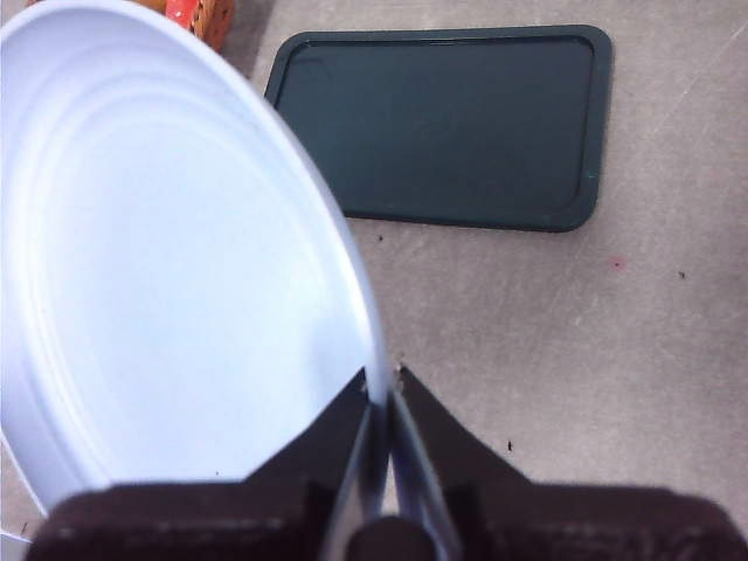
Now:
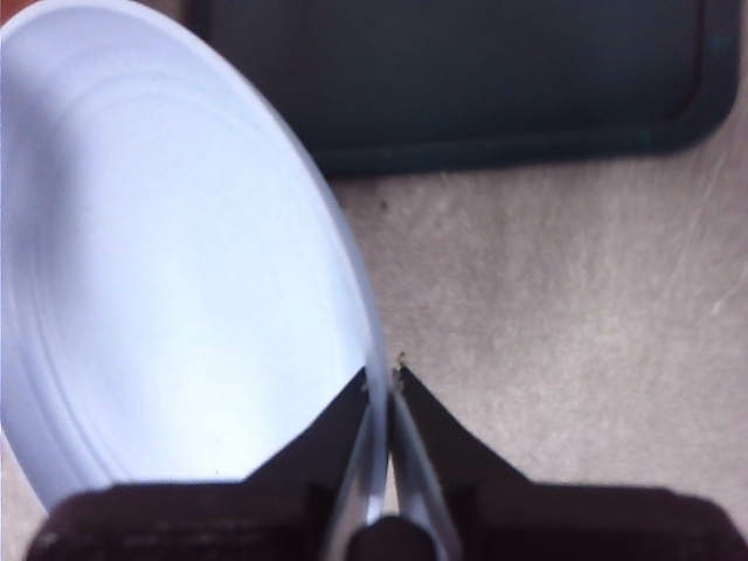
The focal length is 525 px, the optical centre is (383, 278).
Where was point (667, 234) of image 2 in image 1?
[553, 275]
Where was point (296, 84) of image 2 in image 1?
[335, 156]
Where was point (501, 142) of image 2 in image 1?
[463, 209]
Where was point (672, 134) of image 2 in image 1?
[560, 219]
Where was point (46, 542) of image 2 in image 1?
on the gripper
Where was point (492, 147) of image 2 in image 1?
[457, 212]
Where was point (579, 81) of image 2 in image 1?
[512, 184]
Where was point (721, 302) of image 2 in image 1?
[580, 317]
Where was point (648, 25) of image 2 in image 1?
[552, 162]
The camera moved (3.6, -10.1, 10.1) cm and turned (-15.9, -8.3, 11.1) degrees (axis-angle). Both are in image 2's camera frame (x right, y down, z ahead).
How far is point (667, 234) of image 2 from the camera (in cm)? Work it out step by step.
Match in image 1: (553, 275)
Lens distortion: small
Corrected for the turn = (553, 275) rotated by (15.9, 8.3, -11.1) degrees = (634, 76)
Shift in y = 76 - 234 = -158 px
Pixels from centre = 76 - 278 = -202 px
Depth = (focal length * move down - pixels from centre * move ahead) / shift = (525 * (-10.1) - (-202) * 10.1) / (-158) = (-5302.5 - (-2040.2)) / (-158) = -3262.3 / (-158) = 20.6 cm
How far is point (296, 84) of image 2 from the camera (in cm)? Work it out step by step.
Match in image 1: (335, 156)
Lens distortion: small
Corrected for the turn = (335, 156) rotated by (15.9, 8.3, -11.1) degrees = (370, -5)
Shift in y = -5 - 84 = -89 px
Pixels from centre = -5 - 278 = -283 px
Depth = (focal length * move down - pixels from centre * move ahead) / shift = (525 * (-10.1) - (-283) * 10.1) / (-89) = (-5302.5 - (-2858.3)) / (-89) = -2444.2 / (-89) = 27.5 cm
